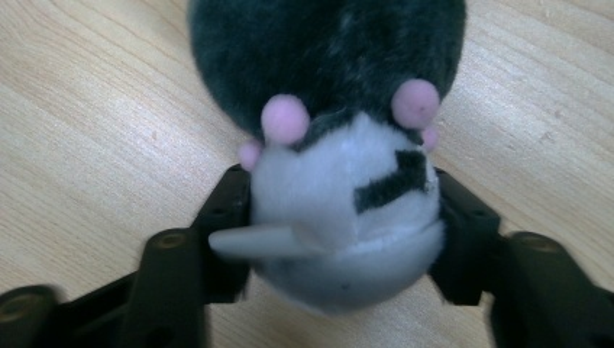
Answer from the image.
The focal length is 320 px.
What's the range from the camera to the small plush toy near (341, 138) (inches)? 2.5 inches or so.
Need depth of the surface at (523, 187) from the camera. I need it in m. It's 0.113 metres away.
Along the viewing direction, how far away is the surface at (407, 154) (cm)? The camera is 6.5 centimetres from the surface at (407, 154).
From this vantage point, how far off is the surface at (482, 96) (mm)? Its depth is about 110 millimetres.
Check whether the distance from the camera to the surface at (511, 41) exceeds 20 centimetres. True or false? false
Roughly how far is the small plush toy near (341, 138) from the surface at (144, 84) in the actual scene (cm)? That's roughly 8.8 centimetres.
